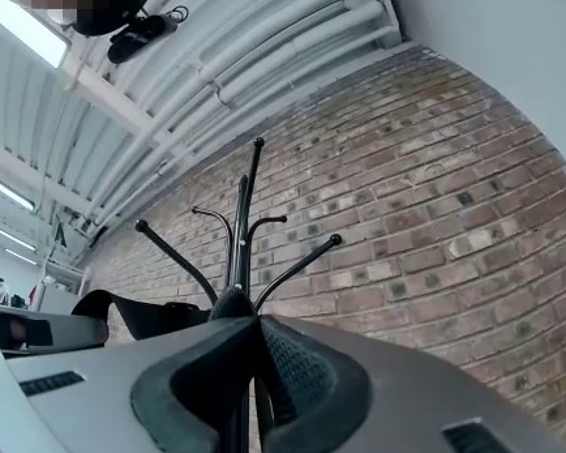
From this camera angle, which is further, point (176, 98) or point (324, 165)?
point (176, 98)

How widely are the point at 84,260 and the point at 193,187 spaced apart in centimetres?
351.0

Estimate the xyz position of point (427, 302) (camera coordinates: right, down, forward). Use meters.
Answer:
(0.339, 0.177, 0.403)

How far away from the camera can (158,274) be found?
990mm

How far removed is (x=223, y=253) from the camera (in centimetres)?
79.9

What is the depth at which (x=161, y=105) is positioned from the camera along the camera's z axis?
123.8cm

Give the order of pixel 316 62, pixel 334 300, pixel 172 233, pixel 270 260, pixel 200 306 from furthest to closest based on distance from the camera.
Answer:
1. pixel 172 233
2. pixel 316 62
3. pixel 200 306
4. pixel 270 260
5. pixel 334 300

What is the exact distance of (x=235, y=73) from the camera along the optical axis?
946 mm

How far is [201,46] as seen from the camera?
3.050 feet

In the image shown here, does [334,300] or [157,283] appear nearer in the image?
[334,300]

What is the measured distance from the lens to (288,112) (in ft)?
3.42

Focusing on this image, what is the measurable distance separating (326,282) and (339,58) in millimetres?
1211

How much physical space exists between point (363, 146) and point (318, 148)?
0.19 m

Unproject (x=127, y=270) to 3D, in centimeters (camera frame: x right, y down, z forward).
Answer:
(-122.1, 37.2, 126.6)

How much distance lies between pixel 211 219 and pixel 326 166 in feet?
1.98

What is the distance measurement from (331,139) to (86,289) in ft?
10.30

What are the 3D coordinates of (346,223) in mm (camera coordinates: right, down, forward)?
(192, -7, 593)

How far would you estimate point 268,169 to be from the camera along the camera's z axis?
0.90m

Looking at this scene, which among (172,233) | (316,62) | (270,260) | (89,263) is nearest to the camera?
(270,260)

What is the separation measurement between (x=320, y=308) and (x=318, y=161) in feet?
1.77

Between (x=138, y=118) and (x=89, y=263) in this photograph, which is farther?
(x=89, y=263)

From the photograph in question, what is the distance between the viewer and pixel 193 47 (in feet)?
3.04

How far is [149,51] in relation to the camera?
875 mm
